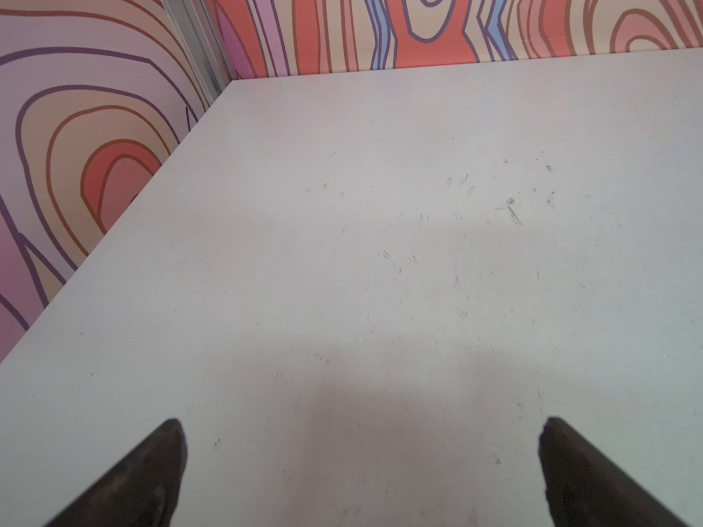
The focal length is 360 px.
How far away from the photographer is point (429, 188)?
0.259 m

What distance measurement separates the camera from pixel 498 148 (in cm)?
27.4

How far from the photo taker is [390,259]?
227mm

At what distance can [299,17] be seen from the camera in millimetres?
402

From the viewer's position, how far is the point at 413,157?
285 mm

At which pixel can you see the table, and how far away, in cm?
[458,254], 22.0 cm

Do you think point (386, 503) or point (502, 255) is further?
point (502, 255)

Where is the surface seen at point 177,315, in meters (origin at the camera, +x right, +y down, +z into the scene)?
(-0.107, 0.029, 0.232)

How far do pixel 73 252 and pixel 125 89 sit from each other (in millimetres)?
156

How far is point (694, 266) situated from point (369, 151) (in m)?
0.221

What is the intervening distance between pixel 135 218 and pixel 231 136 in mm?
116

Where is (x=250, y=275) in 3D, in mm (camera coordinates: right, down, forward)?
(-66, 6, 241)

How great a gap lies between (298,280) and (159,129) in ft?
0.930

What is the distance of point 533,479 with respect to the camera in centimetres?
14.8

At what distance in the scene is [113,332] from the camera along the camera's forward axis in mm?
234

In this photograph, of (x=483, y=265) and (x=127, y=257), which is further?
(x=127, y=257)

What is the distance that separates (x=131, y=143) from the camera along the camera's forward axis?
1.196 feet

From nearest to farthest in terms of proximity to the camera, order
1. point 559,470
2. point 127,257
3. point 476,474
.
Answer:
point 559,470, point 476,474, point 127,257
